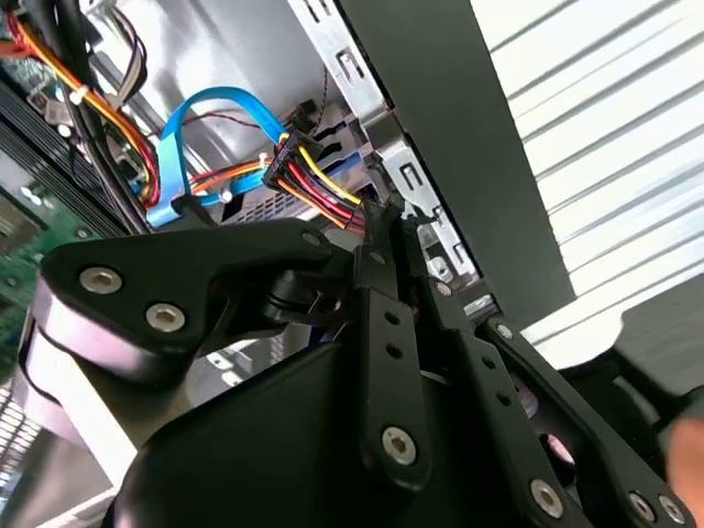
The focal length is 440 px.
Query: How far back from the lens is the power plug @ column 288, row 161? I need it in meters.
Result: 0.163 meters
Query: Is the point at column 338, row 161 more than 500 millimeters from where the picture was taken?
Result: Nope
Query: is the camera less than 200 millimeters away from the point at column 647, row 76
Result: Nope
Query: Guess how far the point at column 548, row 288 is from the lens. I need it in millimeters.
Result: 206 millimeters
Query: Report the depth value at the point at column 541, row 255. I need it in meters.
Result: 0.194 meters
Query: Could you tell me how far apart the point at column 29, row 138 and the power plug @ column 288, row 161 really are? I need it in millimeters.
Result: 224 millimeters
